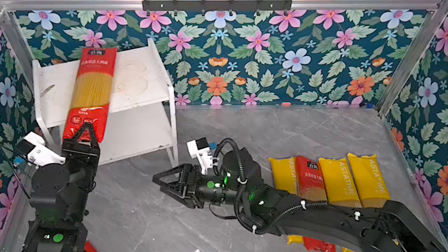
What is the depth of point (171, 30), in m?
1.040
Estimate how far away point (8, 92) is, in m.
1.046
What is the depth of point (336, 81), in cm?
119.2
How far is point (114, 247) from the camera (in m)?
0.927
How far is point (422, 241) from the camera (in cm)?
49.2
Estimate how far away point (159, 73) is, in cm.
82.1
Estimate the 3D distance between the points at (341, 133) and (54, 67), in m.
0.894
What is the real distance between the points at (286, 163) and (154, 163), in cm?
40.2
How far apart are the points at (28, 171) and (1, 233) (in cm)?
21.5
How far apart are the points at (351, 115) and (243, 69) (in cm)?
42.0
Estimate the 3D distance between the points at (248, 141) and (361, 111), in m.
0.430
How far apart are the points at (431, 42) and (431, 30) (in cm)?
4.4
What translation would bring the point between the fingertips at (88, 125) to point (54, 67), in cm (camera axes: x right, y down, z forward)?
-12.4, -14.6, 12.7
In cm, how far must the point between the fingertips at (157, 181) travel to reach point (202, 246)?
26.0
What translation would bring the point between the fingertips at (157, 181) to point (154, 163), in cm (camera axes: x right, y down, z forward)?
-4.6, -1.9, 31.8
